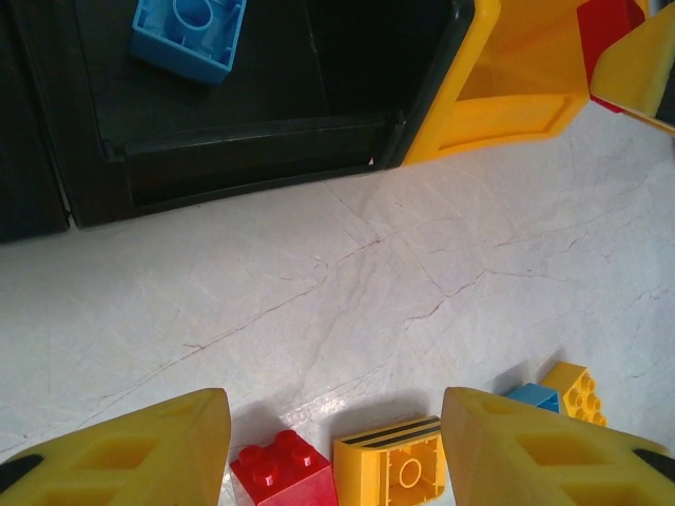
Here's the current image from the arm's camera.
With the loose red lego seen at (283,469) as zero, what's the depth of the yellow lego seen at (392,469), in meters? -> 0.033 metres.
With the black bin seen at (243,137) as zero, what's the depth of the spot at (353,169), in meters? -> 0.035 metres.
With the blue lego seen at (190,32) as zero, what's the depth of the table seen at (316,295), in meters? -> 0.055 metres.
With the spot at (45,449) as zero, what's the depth of the spot at (382,400), in meters? -> 0.144 metres.
camera to the spot at (341,77) distance pls
(in meters) -> 0.175 metres.
Compare the spot at (303,258) with the spot at (402,216): which one is closer to the camera? -> The spot at (303,258).
How far is it from the spot at (538,54) over to the loose red lego seen at (283,469), in meters? -> 0.240 metres.
How far off is the spot at (538,54) from whoever took this picture, in meters? -> 0.222 metres.
